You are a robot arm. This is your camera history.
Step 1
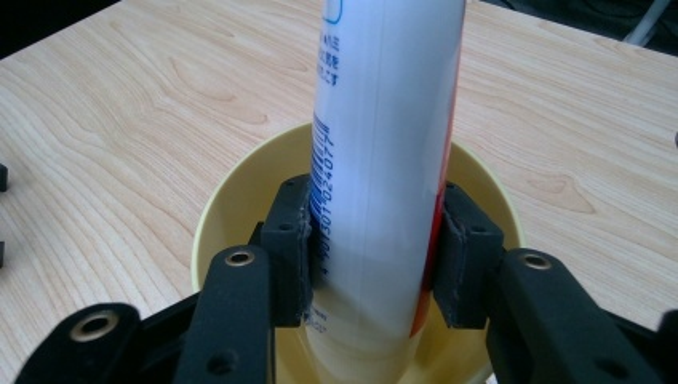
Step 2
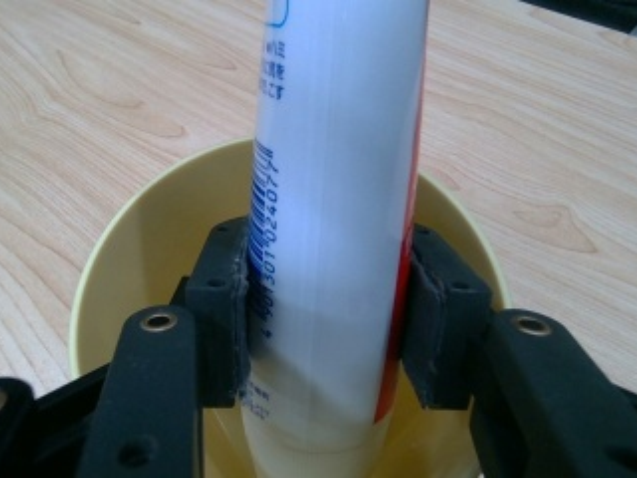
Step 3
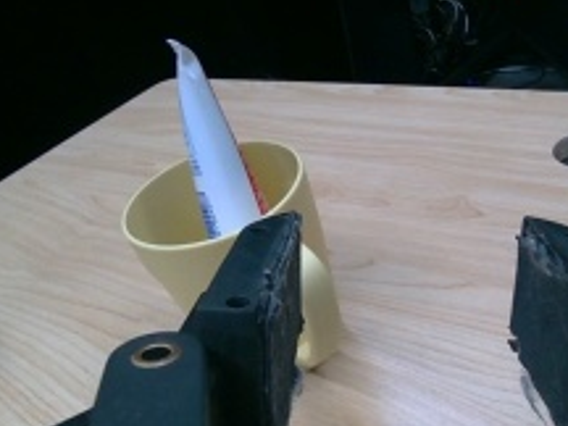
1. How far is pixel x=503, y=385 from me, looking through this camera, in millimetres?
249
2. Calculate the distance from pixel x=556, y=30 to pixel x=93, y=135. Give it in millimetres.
1371
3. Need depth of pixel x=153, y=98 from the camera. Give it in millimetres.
729
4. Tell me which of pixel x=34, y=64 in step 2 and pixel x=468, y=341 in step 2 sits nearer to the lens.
pixel x=468, y=341 in step 2
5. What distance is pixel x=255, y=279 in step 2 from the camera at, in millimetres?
81
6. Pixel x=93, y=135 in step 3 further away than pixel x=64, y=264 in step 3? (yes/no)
yes
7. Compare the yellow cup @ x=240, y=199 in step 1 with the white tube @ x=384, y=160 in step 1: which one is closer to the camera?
white tube
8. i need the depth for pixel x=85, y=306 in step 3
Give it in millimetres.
407
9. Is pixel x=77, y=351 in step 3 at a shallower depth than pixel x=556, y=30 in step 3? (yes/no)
yes
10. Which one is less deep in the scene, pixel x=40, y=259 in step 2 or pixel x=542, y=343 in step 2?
pixel x=542, y=343 in step 2
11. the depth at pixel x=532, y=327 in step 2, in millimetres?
74
